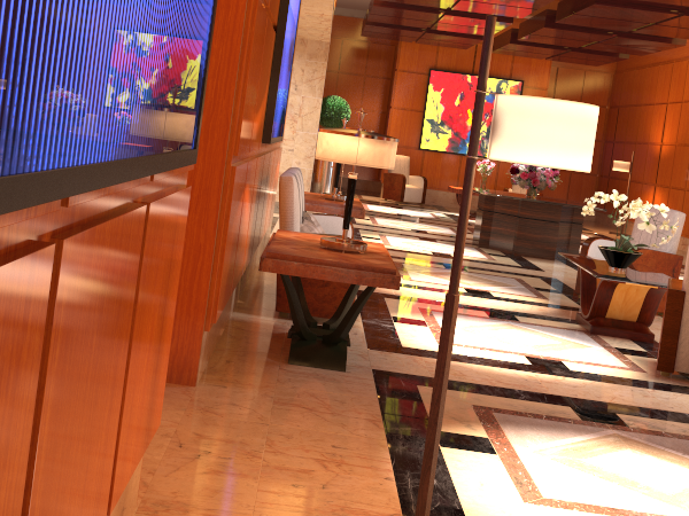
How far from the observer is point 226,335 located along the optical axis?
19.6ft

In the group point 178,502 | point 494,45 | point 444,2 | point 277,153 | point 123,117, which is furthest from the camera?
point 494,45

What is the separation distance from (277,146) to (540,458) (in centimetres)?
555

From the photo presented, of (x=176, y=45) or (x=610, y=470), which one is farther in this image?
(x=610, y=470)

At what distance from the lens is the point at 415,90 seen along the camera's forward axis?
70.5 feet

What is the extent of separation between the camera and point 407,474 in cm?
402

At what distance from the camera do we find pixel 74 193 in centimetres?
134

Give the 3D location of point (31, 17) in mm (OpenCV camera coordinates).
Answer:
(-333, -255, 1047)

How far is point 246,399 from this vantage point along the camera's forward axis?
15.4 feet

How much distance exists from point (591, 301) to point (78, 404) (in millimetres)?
6972

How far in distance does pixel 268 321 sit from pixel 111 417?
4.31 m

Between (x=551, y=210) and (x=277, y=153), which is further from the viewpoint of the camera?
(x=551, y=210)

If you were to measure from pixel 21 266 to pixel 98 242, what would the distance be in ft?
1.58

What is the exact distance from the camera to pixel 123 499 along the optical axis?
2964 mm

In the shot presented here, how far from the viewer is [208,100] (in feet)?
15.2

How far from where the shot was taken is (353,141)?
18.0 ft

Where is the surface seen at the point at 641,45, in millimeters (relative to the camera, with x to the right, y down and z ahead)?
(4727, -3401, 16303)

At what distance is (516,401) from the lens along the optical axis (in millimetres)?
5435

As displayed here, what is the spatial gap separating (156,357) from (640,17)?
469 inches

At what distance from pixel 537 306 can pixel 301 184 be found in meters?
2.61

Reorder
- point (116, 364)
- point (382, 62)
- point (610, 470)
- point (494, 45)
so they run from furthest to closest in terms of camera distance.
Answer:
point (382, 62) → point (494, 45) → point (610, 470) → point (116, 364)

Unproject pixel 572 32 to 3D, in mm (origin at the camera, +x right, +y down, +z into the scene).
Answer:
(3536, -3502, 15781)

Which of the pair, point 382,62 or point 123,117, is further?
point 382,62
